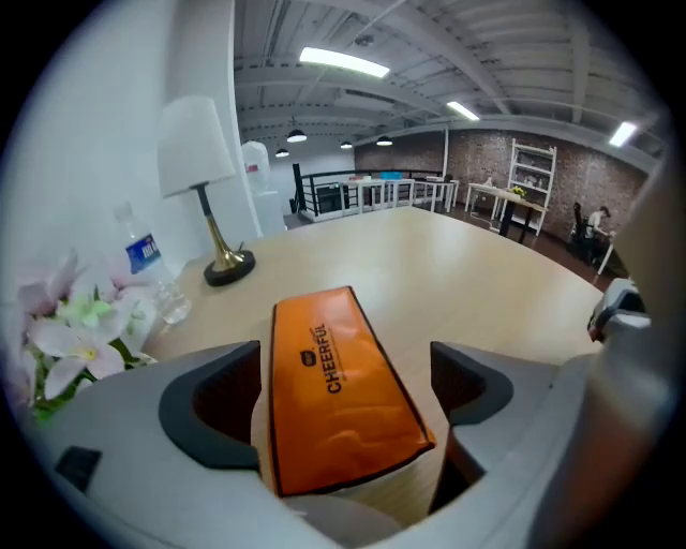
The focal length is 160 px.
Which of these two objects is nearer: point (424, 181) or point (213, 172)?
point (213, 172)

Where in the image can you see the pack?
[338, 398]

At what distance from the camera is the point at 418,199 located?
3.833 meters

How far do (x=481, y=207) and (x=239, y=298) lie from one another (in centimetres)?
536.3

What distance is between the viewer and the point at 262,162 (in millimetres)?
1110

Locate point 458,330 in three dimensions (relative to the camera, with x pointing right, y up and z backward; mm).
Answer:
(152, -78, -183)

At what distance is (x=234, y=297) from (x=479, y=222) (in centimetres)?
422.2

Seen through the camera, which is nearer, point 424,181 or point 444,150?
point 424,181

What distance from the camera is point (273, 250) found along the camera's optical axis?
43.1cm

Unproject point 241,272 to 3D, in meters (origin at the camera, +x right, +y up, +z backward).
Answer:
(-0.225, -0.001, -0.319)

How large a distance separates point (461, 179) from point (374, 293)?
5.293m

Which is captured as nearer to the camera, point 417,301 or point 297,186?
point 417,301

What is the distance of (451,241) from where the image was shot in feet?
1.353

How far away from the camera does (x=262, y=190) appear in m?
1.223

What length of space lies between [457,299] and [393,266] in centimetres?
13.6

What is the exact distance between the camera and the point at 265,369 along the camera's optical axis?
159 mm

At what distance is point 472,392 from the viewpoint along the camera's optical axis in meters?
0.051

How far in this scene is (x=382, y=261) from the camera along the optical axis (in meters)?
0.344
